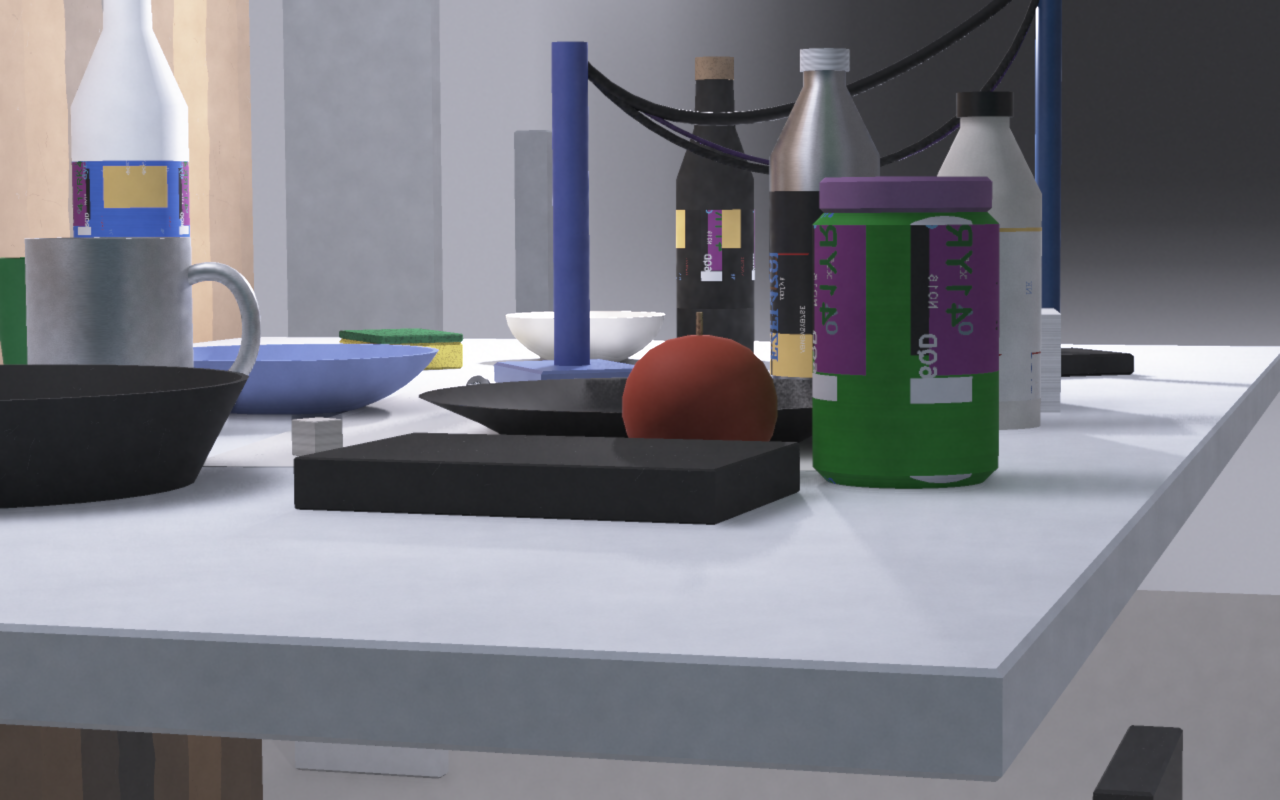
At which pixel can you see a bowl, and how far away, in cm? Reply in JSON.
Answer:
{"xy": [318, 377], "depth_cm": 144.7}

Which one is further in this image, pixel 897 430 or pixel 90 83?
pixel 90 83

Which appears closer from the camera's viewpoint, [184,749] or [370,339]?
[370,339]

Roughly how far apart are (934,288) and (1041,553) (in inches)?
8.29

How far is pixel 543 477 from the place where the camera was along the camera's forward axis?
985 mm

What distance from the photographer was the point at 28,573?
33.42 inches

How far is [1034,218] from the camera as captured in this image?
53.45 inches

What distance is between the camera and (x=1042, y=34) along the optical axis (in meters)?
1.78

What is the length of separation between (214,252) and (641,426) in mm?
1268

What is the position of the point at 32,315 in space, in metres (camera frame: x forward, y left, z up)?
(1.335, 0.314, 0.044)

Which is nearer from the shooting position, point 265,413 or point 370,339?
point 265,413

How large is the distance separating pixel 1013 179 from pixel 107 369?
0.48m

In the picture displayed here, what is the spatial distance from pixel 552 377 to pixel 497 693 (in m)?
0.93

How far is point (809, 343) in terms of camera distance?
1.55 metres

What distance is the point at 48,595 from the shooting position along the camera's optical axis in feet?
2.63

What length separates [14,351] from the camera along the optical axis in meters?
1.51

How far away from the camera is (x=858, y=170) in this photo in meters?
1.54

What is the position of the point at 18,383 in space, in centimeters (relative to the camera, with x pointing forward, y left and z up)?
(123.0, 29.6, 0.8)
